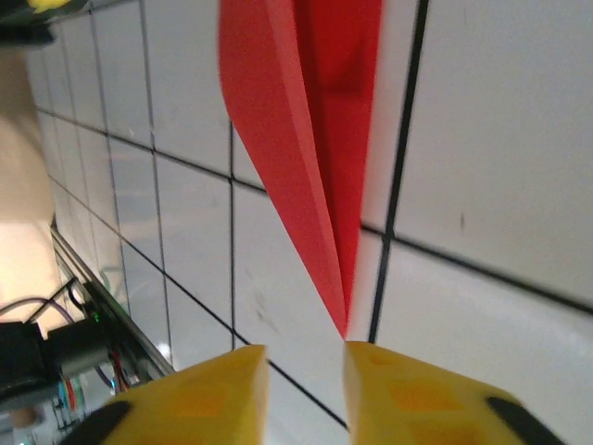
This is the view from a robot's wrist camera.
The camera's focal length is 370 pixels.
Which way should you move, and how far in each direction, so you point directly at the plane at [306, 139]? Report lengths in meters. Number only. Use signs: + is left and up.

-0.002, 0.037

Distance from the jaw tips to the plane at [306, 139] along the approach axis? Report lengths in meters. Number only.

0.084

